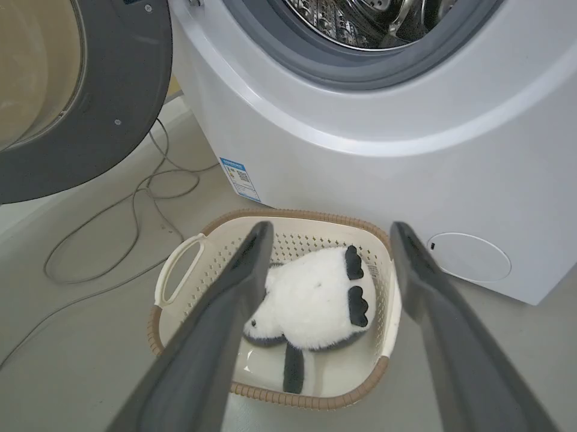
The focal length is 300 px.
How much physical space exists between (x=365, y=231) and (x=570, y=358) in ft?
1.117

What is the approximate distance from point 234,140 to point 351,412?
0.466 meters

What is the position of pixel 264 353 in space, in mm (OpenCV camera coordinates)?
(-37, 210, 460)

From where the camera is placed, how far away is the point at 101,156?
452 millimetres

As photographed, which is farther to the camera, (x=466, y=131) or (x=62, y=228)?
(x=62, y=228)

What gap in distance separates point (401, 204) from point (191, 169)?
66.4cm

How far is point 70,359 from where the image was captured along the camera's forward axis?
56.1cm

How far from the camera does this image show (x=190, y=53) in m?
0.441

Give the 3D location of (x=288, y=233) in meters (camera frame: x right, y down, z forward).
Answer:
(0.001, 0.028, 0.482)

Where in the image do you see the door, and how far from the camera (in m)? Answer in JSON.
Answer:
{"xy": [122, 108], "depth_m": 0.419}

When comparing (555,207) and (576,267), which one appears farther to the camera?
(576,267)

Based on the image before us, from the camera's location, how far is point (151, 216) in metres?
0.782

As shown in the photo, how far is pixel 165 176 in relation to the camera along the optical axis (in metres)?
0.895

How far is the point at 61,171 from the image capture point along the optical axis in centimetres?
44.2

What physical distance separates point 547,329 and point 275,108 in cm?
52.1

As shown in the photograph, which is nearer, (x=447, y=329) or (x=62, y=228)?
(x=447, y=329)

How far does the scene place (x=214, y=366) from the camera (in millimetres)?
67

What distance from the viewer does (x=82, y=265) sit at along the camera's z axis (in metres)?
0.720
